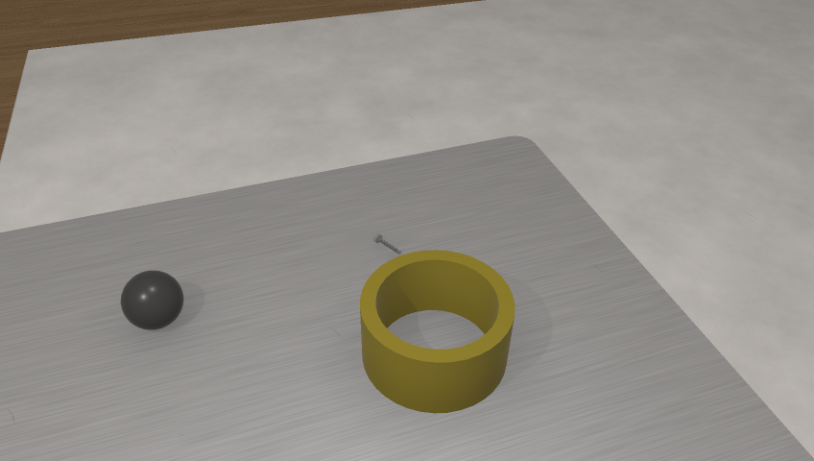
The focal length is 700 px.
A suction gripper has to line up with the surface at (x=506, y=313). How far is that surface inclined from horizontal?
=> Around 0°.
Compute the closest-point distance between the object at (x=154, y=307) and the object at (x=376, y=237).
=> Around 6 inches.
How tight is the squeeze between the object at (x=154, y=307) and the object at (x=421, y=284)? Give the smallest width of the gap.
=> Around 5 inches.
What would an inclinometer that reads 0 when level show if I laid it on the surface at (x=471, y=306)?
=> Around 90°.
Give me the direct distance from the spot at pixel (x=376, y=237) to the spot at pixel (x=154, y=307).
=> Around 7 inches.
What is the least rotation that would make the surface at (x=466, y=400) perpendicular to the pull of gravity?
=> Around 90°.
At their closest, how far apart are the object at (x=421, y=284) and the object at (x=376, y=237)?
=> Around 2 inches.
